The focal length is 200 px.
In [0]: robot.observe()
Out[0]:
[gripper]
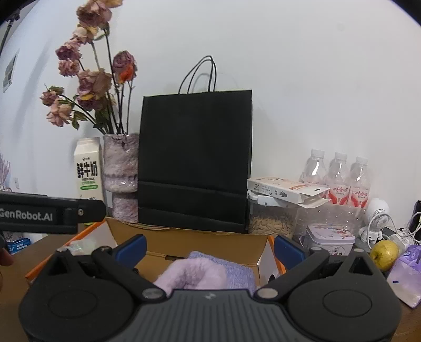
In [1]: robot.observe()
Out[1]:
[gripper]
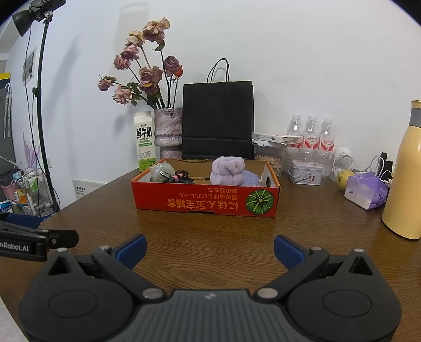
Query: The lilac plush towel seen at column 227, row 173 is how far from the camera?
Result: Looking through the camera, the lilac plush towel seen at column 227, row 173 is about 389 mm away.
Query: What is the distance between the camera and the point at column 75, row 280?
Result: Relative to the camera, the point at column 75, row 280 sits at a depth of 52 mm.
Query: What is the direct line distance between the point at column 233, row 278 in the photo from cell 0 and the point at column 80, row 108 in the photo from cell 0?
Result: The point at column 233, row 278 in the photo from cell 0 and the point at column 80, row 108 in the photo from cell 0 are 547 mm apart.
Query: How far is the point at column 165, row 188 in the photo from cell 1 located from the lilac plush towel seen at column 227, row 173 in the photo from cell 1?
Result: The real-world distance between the point at column 165, row 188 in the photo from cell 1 and the lilac plush towel seen at column 227, row 173 in the photo from cell 1 is approximately 137 mm.
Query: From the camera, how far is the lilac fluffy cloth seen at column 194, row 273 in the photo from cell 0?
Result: Looking through the camera, the lilac fluffy cloth seen at column 194, row 273 in the photo from cell 0 is about 165 mm away.
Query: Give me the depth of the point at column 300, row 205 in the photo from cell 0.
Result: From where the picture was taken, the point at column 300, row 205 in the photo from cell 0 is about 317 mm away.
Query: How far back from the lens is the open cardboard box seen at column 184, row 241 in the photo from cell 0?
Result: The z-distance from the camera to the open cardboard box seen at column 184, row 241 in the photo from cell 0 is 349 mm.
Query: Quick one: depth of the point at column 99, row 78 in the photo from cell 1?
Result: The distance between the lens and the point at column 99, row 78 in the photo from cell 1 is 827 mm.
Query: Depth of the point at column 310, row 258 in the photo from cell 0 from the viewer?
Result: From the lens, the point at column 310, row 258 in the photo from cell 0 is about 76 mm away.
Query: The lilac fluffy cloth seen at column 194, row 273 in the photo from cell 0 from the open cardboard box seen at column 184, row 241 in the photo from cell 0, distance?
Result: Straight-line distance, the lilac fluffy cloth seen at column 194, row 273 in the photo from cell 0 to the open cardboard box seen at column 184, row 241 in the photo from cell 0: 189 mm.
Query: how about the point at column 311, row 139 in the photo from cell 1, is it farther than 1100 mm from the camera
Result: no
